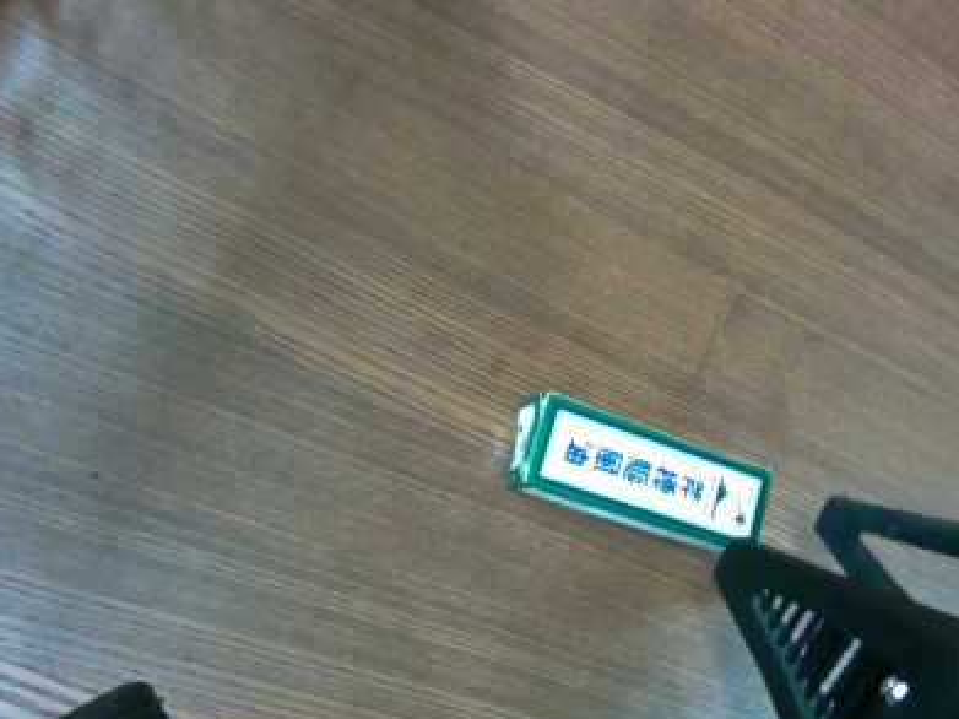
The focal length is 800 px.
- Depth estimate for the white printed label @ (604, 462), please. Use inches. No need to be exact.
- around 11 in
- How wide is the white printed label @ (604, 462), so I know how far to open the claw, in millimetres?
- around 24 mm
